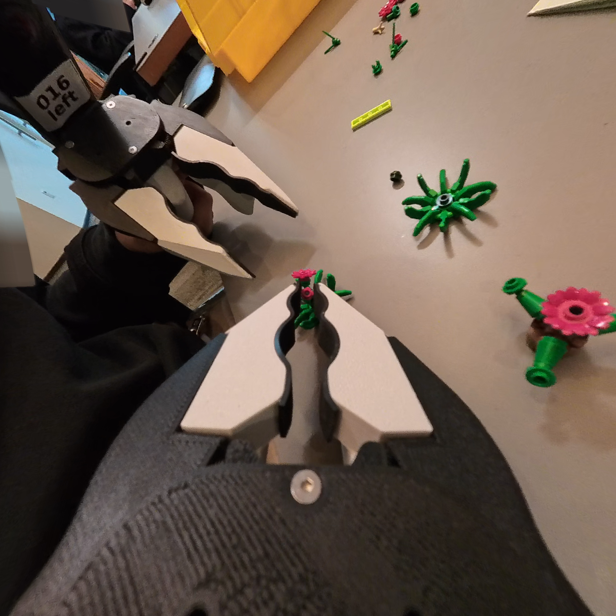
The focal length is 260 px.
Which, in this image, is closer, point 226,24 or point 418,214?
point 418,214

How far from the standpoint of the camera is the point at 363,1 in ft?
0.886

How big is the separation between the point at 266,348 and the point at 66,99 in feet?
0.705

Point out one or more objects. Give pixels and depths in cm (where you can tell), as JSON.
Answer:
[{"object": "small pink flower stem", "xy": [306, 292]}, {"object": "yellow bin", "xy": [253, 29], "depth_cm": 31.8}]

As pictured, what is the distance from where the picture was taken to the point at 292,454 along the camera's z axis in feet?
0.490

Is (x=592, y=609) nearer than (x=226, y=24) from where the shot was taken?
Yes

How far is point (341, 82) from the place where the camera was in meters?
0.244

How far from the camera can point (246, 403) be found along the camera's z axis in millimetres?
70

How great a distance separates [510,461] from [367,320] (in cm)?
7.8

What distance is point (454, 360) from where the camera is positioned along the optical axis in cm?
12.2

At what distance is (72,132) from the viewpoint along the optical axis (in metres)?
0.175

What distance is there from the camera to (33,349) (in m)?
0.164

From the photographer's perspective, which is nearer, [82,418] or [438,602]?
[438,602]

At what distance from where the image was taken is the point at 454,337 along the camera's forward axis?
12.5cm

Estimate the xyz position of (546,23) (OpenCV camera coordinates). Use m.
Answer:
(0.140, -0.167, 0.151)

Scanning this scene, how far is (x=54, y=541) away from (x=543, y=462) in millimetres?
214

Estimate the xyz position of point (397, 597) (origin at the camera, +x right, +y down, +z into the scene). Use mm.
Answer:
(13, 43, 38)

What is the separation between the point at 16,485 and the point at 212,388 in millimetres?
139
